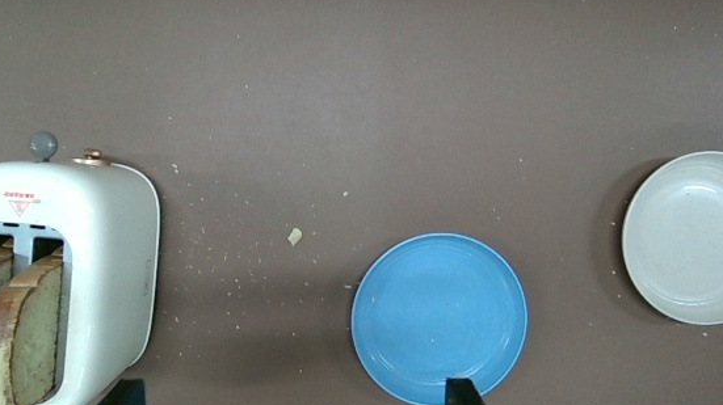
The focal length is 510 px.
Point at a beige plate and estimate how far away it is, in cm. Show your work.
Position in the image: (688, 237)
Opposite edges: (682, 156), (682, 321)
Apparent size = 321 - 156 = 165 px
Physical size: about 18.9 cm
Distance from the camera = focal length * physical size / apparent size = 510 * 18.9 / 165 = 58.4 cm
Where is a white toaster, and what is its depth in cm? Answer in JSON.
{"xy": [100, 257], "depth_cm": 42.8}
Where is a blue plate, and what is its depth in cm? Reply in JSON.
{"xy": [437, 319], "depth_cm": 58.6}
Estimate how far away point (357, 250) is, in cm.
58.6
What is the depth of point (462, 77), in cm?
58.1
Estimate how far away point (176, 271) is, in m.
0.582
